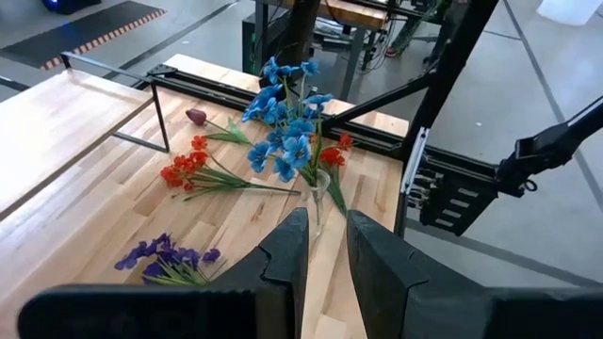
Give your best guess for how wide the blue flower at 296,155 is. Reply in plain English.
Just about 28 mm.
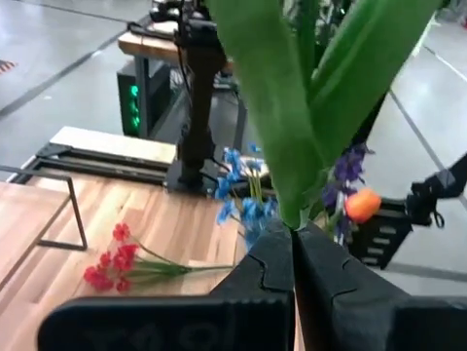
Give your best guess for how wide the orange tulip at 362,205 is. Reply in plain English.
Just about 45 mm.
